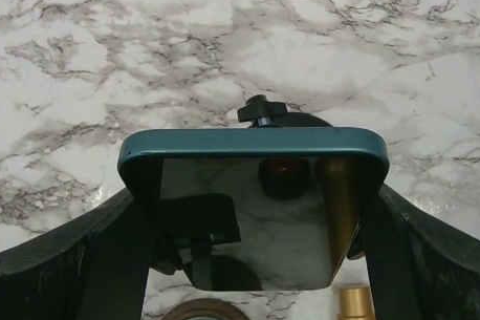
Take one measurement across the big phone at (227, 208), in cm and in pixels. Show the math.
Physical size: about 6.6 cm
Opposite edges: (149, 210), (366, 207)
Size in pixels = sqrt((366 - 149)^2 + (210 - 207)^2) = 217 px
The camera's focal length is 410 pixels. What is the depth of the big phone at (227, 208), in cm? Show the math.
Depth = focal length * physical size / size in pixels = 410 * 6.6 / 217 = 12.5 cm
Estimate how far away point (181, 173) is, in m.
0.105
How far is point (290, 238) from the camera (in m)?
0.144
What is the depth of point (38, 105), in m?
0.375
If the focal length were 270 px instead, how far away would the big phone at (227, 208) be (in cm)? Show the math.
Depth = focal length * physical size / size in pixels = 270 * 6.6 / 217 = 8.2 cm
